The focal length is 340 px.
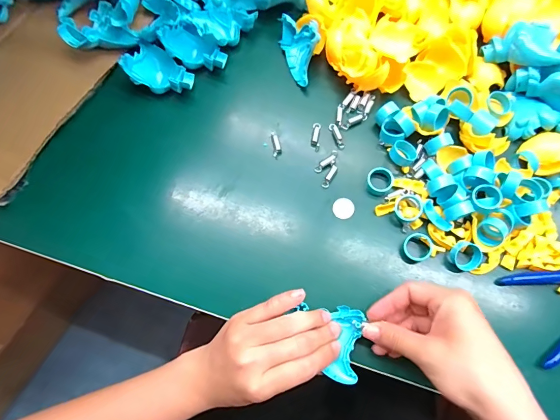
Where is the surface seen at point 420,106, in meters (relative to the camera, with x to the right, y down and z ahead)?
(0.138, -0.101, 0.329)

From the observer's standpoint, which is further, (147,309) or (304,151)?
(147,309)

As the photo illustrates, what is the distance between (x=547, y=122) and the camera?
317 millimetres

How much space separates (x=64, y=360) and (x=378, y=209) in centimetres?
101.6

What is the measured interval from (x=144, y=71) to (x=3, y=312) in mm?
668

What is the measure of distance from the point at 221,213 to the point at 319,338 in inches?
5.90

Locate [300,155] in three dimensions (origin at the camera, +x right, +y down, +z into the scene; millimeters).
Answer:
(22, -55, 353)

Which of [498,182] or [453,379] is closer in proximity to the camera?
[453,379]

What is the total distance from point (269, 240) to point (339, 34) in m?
0.214

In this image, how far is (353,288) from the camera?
31.2 centimetres

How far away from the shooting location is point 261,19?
0.403m

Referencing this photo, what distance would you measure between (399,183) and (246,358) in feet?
0.686

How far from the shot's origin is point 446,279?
299mm

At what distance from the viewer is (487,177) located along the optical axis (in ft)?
0.971

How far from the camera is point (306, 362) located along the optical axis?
251 mm

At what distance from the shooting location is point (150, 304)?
1.073 m

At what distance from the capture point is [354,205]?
329mm

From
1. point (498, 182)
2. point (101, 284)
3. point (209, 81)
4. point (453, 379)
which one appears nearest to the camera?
point (453, 379)

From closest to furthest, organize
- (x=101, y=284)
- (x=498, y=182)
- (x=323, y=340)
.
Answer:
(x=323, y=340), (x=498, y=182), (x=101, y=284)

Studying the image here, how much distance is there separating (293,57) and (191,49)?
11.0 centimetres

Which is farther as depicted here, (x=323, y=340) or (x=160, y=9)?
(x=160, y=9)

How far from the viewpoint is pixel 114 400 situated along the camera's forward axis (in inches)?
12.24

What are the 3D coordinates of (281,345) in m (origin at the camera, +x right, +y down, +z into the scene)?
(0.002, 0.104, 0.259)
